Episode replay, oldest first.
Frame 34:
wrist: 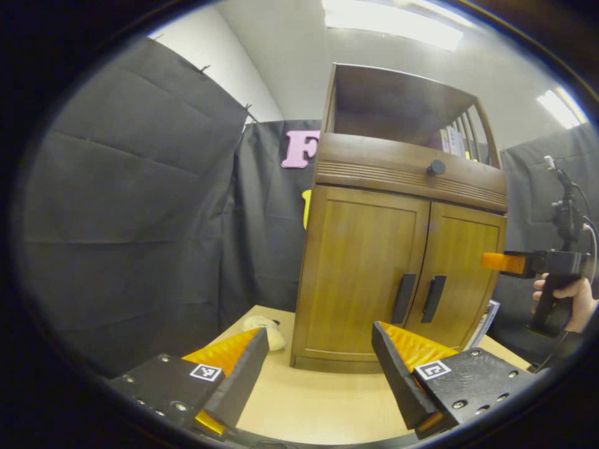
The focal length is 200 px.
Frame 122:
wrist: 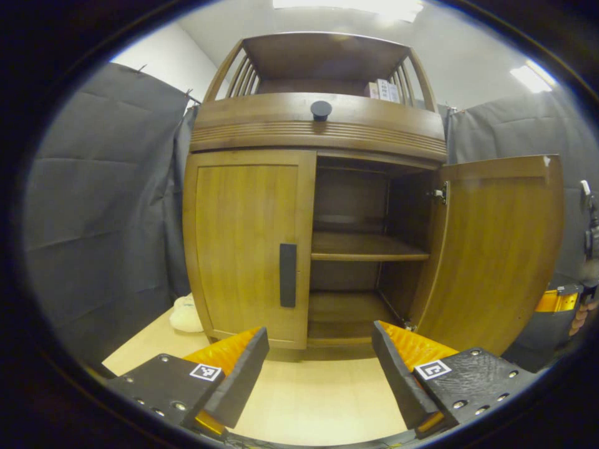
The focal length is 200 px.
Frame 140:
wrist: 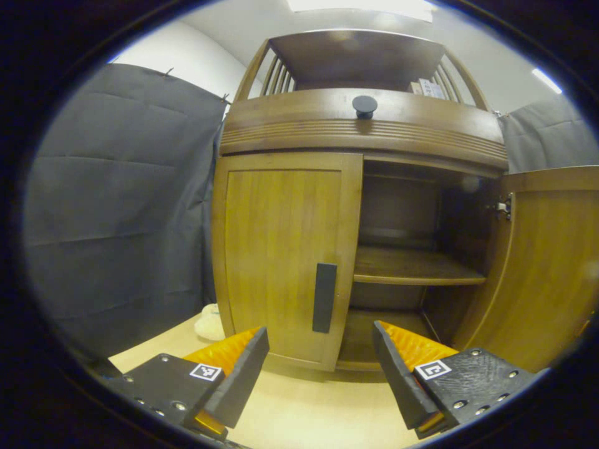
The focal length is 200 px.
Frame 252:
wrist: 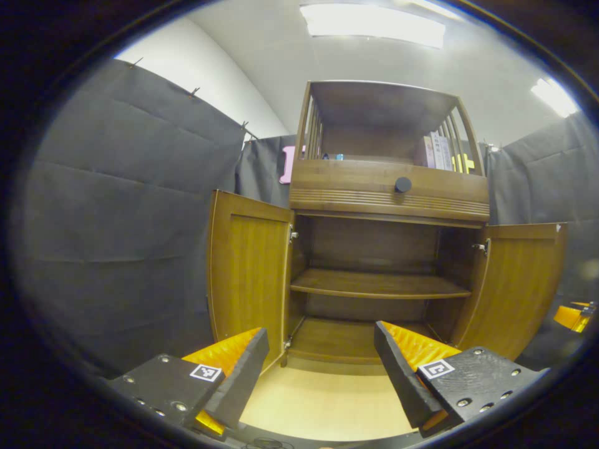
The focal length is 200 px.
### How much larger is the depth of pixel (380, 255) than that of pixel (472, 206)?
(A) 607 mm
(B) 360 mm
(B)

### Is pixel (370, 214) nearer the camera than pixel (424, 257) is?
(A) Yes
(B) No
(A)

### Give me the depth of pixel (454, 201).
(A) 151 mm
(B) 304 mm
(B)

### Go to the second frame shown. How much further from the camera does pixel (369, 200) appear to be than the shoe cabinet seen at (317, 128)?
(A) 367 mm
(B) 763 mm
(A)

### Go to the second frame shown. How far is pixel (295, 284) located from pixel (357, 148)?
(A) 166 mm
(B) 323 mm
(B)

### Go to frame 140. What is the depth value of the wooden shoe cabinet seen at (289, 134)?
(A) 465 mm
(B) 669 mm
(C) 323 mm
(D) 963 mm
(C)

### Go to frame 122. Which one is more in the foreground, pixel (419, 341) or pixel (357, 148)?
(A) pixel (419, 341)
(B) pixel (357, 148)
(A)

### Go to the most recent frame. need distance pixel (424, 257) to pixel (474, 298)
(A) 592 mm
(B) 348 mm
(B)

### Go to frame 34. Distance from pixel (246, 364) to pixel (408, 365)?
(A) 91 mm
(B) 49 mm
(A)

